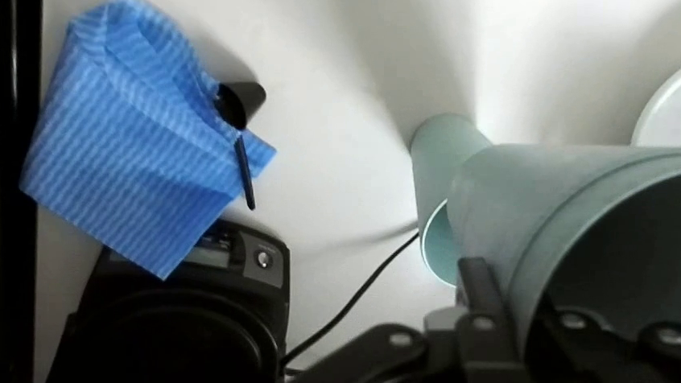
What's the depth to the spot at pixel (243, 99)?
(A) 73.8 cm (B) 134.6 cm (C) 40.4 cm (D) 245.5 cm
C
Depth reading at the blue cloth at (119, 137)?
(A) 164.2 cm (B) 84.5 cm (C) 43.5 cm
C
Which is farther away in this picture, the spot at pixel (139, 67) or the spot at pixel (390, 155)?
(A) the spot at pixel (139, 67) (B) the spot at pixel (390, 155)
B
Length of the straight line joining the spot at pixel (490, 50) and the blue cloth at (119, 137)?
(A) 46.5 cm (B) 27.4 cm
B
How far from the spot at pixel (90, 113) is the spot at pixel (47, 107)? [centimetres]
2.6 cm.
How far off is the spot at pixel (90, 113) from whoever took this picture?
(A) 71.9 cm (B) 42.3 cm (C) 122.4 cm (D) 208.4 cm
B
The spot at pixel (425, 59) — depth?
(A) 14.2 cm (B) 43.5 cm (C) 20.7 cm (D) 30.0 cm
B
